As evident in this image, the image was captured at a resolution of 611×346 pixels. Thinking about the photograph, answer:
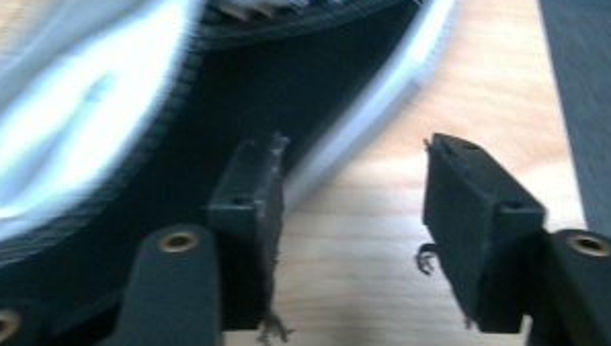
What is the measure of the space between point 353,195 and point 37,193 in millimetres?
96

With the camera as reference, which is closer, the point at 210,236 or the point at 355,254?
the point at 210,236

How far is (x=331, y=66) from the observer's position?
0.133 meters

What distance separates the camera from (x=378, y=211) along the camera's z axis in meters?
0.155

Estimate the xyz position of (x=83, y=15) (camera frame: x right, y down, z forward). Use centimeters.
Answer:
(-5.3, -3.8, 10.5)

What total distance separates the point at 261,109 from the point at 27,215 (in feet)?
0.202

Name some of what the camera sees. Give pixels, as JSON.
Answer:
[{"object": "sneaker", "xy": [185, 91]}]

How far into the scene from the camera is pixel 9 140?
0.105 meters

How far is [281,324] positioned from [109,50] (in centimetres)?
9.1

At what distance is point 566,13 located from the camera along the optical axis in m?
1.119

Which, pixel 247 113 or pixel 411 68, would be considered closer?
pixel 247 113

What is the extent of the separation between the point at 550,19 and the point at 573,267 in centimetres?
126.4

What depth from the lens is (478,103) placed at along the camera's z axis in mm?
180

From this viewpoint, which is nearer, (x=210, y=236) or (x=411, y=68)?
(x=210, y=236)

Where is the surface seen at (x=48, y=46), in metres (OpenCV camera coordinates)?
(-0.062, -0.030, 0.105)

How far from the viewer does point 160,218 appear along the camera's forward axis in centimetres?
9.7

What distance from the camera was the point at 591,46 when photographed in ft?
3.479

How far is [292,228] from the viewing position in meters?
0.152
